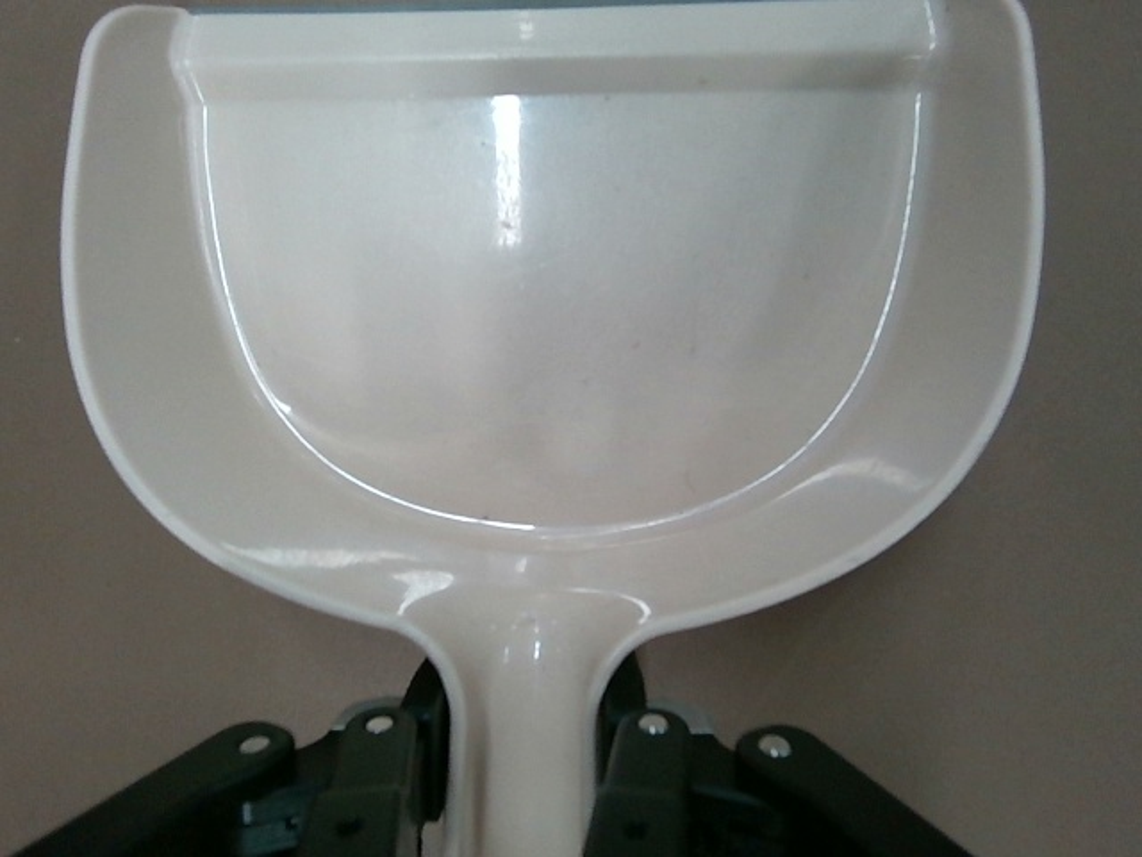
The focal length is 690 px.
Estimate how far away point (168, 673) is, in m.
0.202
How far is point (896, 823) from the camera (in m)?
0.092
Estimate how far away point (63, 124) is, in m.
0.204
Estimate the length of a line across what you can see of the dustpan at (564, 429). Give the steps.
Physical span ≈ 19.3 cm
Endpoints: (98, 434), (994, 425)
Span in the image = √((994 - 98)² + (434 - 425)²) = 896 px
